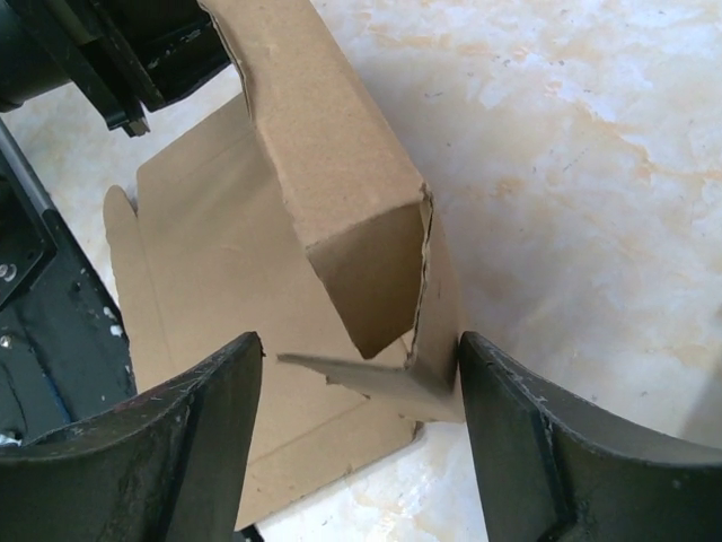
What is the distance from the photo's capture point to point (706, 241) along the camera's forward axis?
195 millimetres

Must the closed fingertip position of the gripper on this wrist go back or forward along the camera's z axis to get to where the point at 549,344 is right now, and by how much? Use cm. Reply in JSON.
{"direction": "forward", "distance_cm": 6.0}

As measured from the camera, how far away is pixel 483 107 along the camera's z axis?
10.11 inches

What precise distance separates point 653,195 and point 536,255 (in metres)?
0.055

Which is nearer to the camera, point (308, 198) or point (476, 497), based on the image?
point (308, 198)

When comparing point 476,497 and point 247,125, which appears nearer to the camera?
point 476,497

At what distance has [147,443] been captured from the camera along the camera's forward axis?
0.072 m

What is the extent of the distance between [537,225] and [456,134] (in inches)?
2.69

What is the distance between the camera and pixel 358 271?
0.109 m

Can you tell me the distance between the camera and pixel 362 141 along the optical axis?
11.0 cm

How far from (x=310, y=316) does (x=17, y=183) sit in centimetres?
31.9

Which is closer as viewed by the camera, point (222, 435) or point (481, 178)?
point (222, 435)

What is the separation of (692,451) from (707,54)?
0.227 metres

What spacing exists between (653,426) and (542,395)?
126 mm

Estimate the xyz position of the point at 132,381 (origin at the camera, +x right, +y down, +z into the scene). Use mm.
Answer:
(-140, 68, 302)

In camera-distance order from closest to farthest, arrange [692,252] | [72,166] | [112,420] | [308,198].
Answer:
[112,420]
[308,198]
[692,252]
[72,166]

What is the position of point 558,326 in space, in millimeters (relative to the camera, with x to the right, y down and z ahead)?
(86, 24, 209)

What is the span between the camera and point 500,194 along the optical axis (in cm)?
23.8

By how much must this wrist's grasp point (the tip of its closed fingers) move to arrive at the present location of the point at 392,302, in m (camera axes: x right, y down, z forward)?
(0.007, -0.014, -0.033)

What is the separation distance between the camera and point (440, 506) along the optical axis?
20.8 centimetres

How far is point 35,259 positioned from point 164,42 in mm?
219

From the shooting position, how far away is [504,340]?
0.713ft

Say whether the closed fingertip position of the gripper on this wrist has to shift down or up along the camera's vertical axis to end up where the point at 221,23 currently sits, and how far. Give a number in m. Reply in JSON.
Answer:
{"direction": "up", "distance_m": 0.092}

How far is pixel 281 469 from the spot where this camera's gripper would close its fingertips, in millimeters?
130

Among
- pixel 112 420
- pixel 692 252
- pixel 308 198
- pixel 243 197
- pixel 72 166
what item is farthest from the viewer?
pixel 72 166

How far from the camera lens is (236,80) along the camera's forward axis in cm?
34.5

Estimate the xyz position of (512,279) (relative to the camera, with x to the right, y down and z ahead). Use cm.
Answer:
(7.0, 0.4, 22.4)
